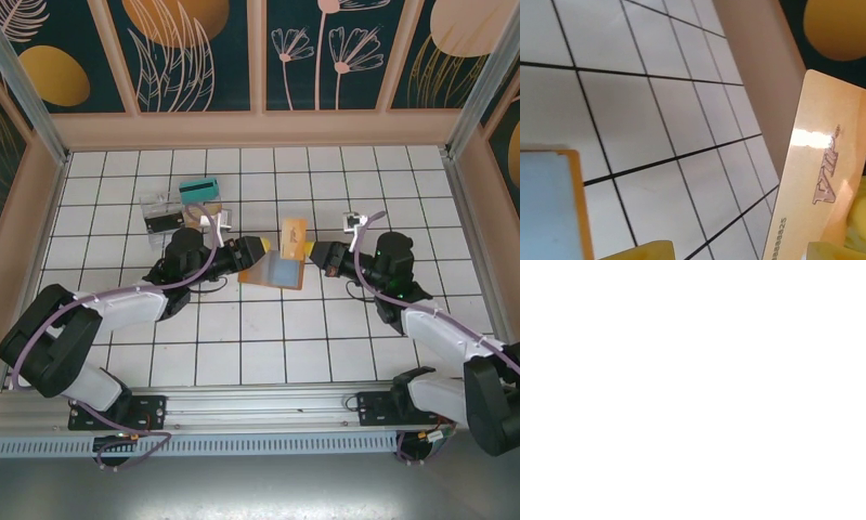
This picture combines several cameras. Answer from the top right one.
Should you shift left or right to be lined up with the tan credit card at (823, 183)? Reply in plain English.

Relative to the gripper, the tan credit card at (823, 183) is on the right.

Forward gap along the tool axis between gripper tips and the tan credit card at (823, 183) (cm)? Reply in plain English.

Projected onto the approach axis, the distance from the fingertips to the tan credit card at (823, 183) comes to 4.7 centimeters.

